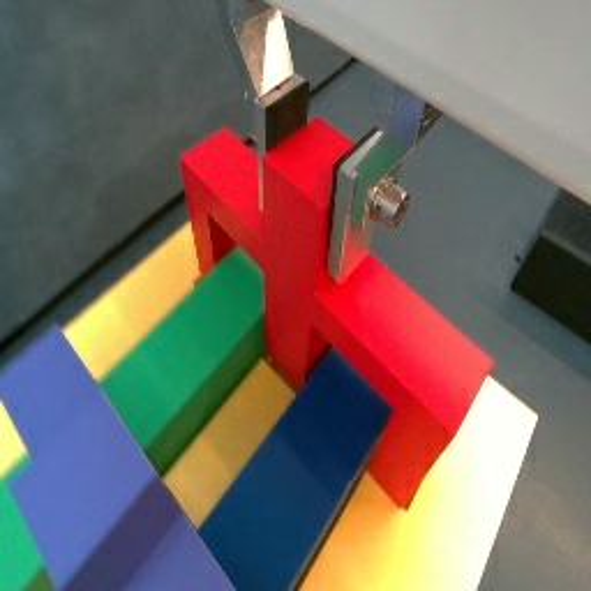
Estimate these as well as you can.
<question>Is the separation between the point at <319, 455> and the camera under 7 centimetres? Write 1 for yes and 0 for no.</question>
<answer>0</answer>
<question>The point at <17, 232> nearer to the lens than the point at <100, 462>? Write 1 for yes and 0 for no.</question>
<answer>0</answer>
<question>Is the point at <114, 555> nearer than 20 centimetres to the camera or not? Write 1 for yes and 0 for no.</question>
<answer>1</answer>
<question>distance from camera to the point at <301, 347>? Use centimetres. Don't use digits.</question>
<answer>Seventeen centimetres</answer>
